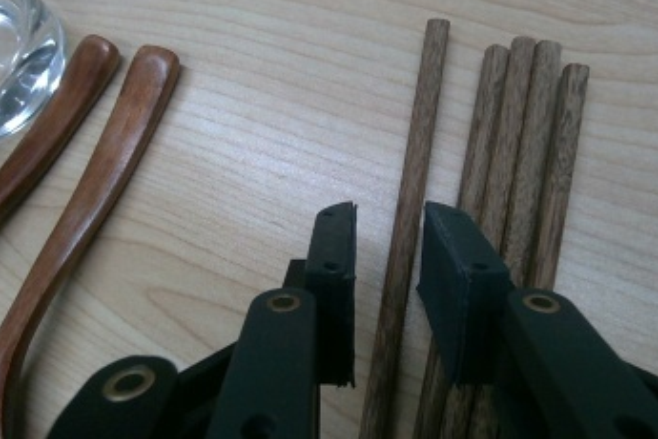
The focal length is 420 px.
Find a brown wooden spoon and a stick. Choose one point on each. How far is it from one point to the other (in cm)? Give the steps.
Brown wooden spoon: at (94, 58), depth: about 14.2 cm
Stick: at (431, 65), depth: about 12.7 cm
Gap in the image plane: about 11.4 cm
Depth gap = 14.2 - 12.7 = 1.5 cm
Total distance = sqrt(gap in the image plane^2 + depth gap^2) = sqrt(11.4^2 + 1.5^2) = 11.5 cm
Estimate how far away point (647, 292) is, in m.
0.107
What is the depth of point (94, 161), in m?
0.132
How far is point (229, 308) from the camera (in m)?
0.120
